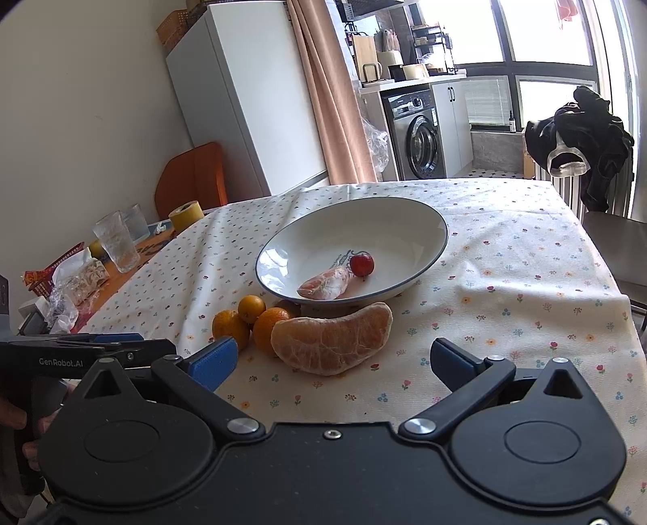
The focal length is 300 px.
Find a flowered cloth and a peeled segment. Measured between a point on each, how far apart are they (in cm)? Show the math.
Flowered cloth: pixel (520, 285), depth ~ 23.4 cm
Peeled segment: pixel (324, 347), depth ~ 21.6 cm
Gap in the image plane ~ 18.0 cm
Depth gap = 23.4 - 21.6 = 1.8 cm
Distance = sqrt(gap in the image plane**2 + depth gap**2) = sqrt(18.0**2 + 1.8**2) = 18.1 cm
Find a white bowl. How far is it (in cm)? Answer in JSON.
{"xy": [403, 234], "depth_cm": 33.8}
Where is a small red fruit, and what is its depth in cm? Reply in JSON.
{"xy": [362, 265], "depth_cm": 29.8}
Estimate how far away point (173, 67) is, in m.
1.067
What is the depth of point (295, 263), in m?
0.352
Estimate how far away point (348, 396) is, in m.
0.199
